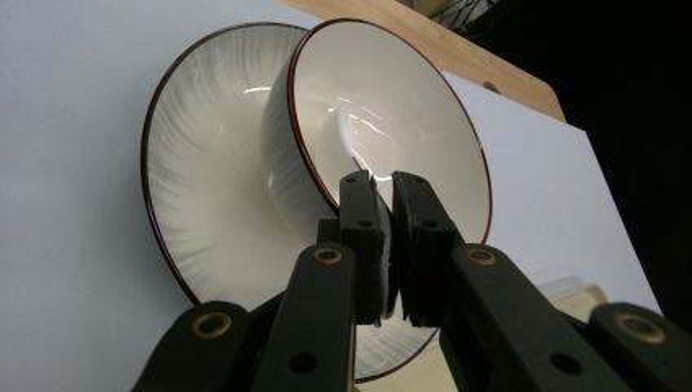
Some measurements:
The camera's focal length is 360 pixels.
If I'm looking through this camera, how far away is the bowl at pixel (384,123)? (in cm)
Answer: 19.2 centimetres.
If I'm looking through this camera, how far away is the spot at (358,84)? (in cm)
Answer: 17.9 centimetres.
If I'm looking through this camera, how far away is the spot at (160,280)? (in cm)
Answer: 14.3 centimetres.
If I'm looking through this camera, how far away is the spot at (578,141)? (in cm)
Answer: 55.0 centimetres.
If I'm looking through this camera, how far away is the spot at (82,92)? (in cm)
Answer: 14.9 centimetres.
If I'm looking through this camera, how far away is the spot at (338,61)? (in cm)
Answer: 16.5 centimetres.
